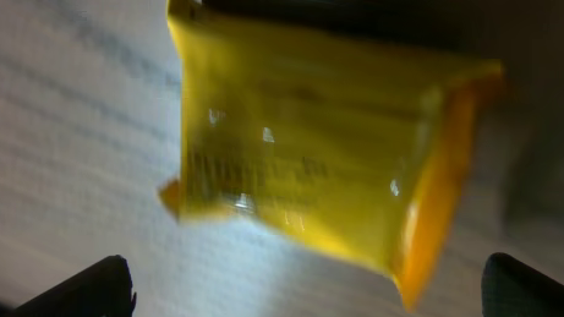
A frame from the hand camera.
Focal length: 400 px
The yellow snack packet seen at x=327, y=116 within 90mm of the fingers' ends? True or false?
true
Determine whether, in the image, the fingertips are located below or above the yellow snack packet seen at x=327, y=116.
below
